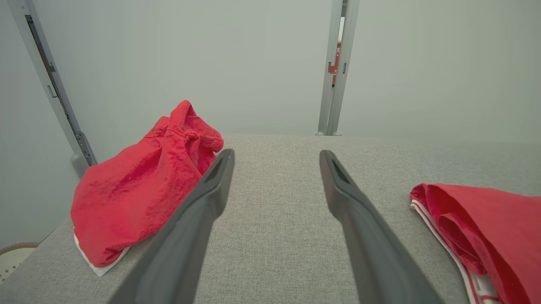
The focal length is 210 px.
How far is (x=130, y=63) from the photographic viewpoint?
2.318 feet

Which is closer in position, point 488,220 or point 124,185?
point 488,220

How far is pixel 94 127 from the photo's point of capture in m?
0.82

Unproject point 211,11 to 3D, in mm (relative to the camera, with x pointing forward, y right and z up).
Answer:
(637, -185, 420)

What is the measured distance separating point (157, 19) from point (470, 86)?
1.11 metres

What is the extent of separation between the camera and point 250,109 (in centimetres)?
78.2

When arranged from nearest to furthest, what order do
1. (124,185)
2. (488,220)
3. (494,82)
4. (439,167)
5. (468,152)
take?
(488,220) → (124,185) → (439,167) → (468,152) → (494,82)

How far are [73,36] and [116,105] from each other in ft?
0.84

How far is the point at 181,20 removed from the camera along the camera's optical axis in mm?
647

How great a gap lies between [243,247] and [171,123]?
0.580 ft

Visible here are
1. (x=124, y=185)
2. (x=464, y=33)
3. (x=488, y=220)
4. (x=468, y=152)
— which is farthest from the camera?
(x=464, y=33)

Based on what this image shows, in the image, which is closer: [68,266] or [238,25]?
[68,266]

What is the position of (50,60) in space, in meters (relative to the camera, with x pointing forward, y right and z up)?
(0.694, -0.785, 0.304)

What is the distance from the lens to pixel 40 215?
533 mm

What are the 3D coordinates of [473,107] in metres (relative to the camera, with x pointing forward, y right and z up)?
(0.759, 0.778, 0.147)

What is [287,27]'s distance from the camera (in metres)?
0.66

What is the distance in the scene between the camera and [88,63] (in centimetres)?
70.5

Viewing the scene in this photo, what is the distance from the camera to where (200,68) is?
0.71 metres

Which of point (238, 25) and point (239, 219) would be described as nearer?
point (239, 219)

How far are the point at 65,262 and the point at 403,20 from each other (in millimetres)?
937

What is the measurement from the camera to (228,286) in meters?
0.20

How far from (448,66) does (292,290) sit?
88.3cm

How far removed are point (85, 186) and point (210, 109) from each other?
1.786 feet
